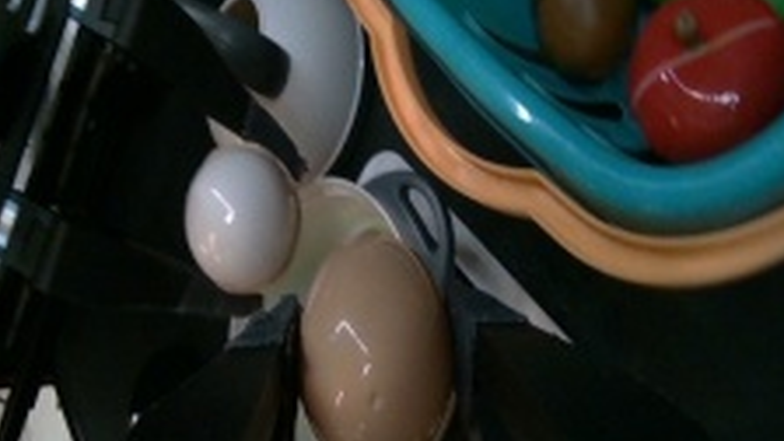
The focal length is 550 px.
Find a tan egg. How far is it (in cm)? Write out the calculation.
Pixel: (376, 323)
Endpoints: (302, 355), (453, 355)
Span in the image = 453 - 302 = 151 px
Physical span ≈ 3.3 cm
Depth = focal length × physical span / span in the image = 550 × 3.3 / 151 = 12.0 cm
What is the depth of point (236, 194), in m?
0.183
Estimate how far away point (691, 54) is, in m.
0.182
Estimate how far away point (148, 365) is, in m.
0.491
